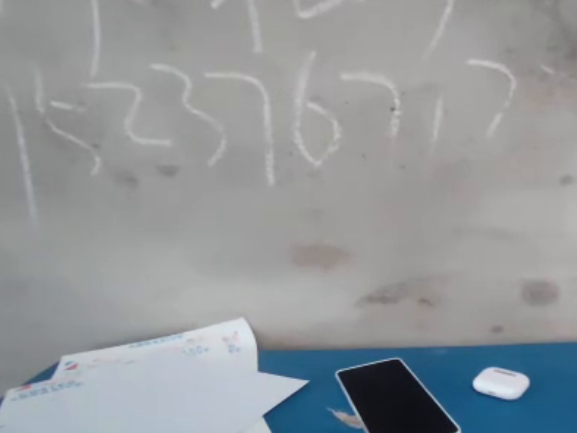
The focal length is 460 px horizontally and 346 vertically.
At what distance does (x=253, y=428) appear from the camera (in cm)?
42.5

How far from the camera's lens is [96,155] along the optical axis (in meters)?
0.610

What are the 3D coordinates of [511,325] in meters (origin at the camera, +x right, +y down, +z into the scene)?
(0.279, 0.182, 0.528)

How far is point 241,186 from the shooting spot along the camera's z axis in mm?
573

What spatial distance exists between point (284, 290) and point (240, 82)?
303 mm

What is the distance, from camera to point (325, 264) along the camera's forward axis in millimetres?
573

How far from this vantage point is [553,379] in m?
0.405

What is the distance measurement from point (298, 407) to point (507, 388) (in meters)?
0.215

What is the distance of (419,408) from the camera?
396 millimetres

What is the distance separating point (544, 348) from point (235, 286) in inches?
16.06

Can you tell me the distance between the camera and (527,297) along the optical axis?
0.511 meters

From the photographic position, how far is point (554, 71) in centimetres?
43.0

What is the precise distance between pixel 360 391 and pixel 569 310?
29.7 cm

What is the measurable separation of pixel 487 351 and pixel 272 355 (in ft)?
0.922

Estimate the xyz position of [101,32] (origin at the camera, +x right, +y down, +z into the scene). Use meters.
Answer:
(-0.159, -0.218, 0.555)

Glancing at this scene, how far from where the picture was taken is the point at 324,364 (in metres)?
0.539

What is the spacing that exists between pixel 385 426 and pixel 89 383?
14.71 inches

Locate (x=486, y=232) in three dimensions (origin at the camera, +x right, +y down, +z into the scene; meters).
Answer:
(0.223, 0.019, 0.504)
